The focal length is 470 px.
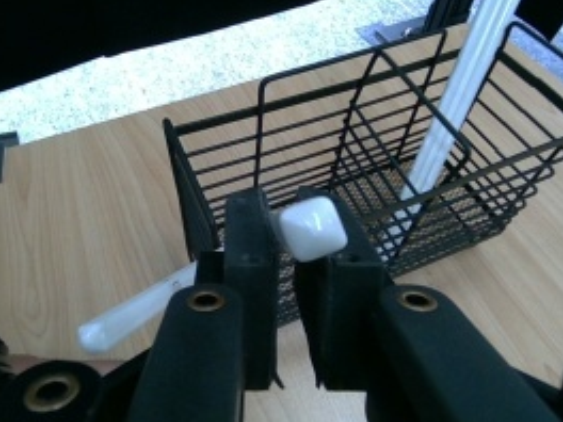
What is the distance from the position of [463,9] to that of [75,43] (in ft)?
3.67

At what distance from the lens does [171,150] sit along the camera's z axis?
21.6 cm

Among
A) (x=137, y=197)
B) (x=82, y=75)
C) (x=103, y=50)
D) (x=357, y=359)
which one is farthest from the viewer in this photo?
(x=82, y=75)

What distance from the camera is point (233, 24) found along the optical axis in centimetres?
128.7

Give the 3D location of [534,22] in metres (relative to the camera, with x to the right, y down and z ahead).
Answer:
(0.663, -0.499, 1.267)

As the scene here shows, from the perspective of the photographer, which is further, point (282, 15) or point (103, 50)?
point (282, 15)

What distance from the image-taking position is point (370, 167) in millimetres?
378

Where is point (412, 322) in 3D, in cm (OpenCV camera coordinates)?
(1.8, 1.6, 6.7)

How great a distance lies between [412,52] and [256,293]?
0.46 metres

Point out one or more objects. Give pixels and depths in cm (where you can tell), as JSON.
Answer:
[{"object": "white utensil", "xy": [314, 231]}, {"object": "long white stick", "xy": [461, 94], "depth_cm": 27.4}, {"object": "black wire basket", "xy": [387, 158]}]

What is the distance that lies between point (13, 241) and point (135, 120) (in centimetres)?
15.0

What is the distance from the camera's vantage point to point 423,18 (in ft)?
5.39

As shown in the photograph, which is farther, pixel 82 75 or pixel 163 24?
pixel 82 75

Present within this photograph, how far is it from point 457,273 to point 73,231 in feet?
0.92

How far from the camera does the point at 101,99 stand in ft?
4.40

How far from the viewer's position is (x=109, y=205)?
0.36 meters

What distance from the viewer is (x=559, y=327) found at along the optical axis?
1.042ft

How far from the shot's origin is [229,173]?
37.7cm
